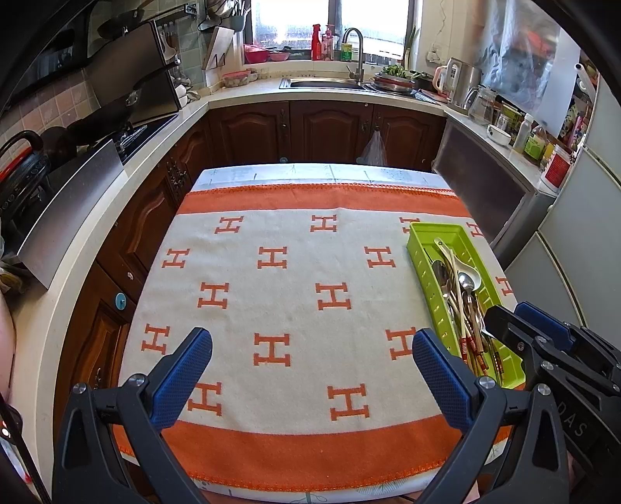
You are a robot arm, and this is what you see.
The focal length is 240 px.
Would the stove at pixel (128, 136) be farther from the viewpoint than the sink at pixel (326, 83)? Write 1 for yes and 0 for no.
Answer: 0
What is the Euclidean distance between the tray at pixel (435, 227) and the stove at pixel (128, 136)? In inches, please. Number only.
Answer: 36.3
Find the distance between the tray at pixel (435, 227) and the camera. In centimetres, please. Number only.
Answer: 37.6
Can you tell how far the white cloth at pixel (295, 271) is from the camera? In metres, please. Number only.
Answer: 0.360
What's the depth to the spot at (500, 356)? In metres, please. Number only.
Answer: 0.252
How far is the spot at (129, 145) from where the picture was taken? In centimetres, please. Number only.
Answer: 50.3
